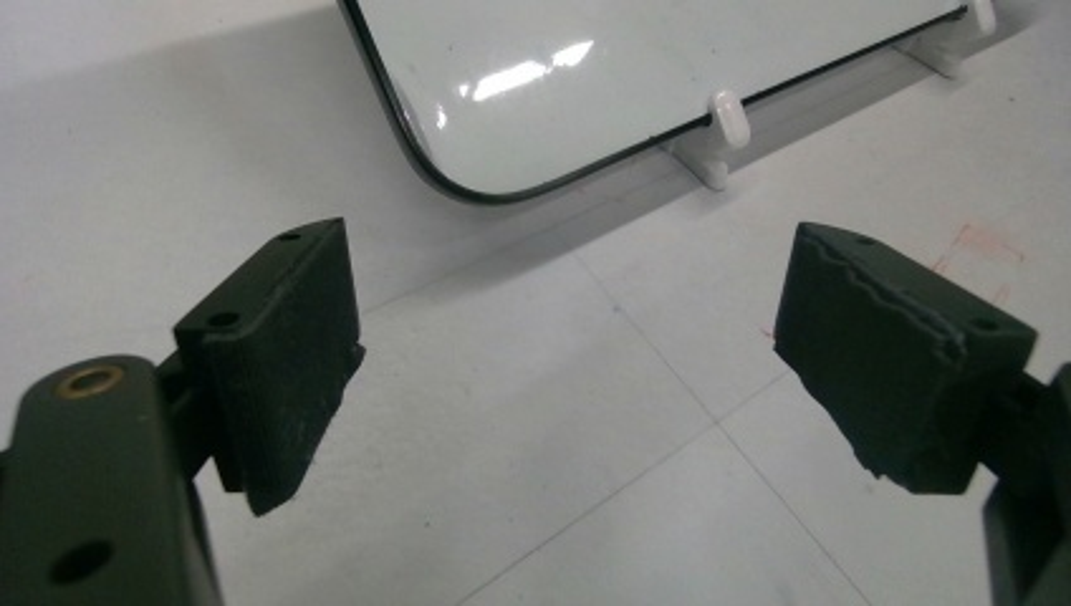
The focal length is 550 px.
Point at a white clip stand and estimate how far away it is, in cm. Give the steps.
Pixel: (700, 147)
Opposite edges: (693, 170), (743, 114)
Apparent span = √((743 − 693)² + (170 − 114)²) = 75 px
Actual span ≈ 3.0 cm
Distance from the camera = focal length × actual span ÷ apparent span = 550 × 3.0 ÷ 75 = 22.0 cm
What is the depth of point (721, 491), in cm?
15.9
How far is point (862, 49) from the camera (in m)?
0.238
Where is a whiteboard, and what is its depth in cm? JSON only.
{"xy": [534, 89], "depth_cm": 17.8}
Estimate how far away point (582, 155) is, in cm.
18.6
